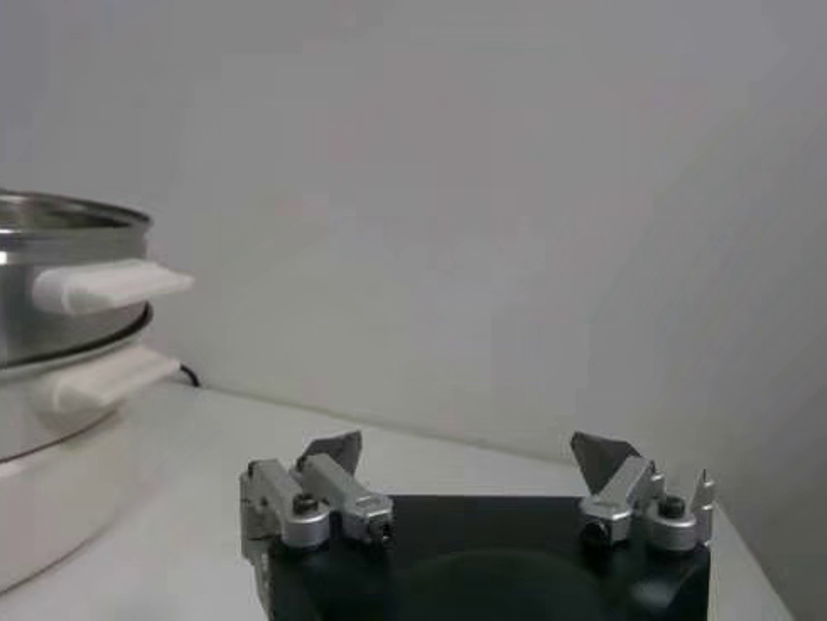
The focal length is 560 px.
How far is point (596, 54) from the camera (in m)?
0.53
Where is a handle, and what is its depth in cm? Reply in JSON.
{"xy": [78, 289], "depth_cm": 30.1}
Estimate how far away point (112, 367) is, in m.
0.35
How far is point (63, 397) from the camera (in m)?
0.32
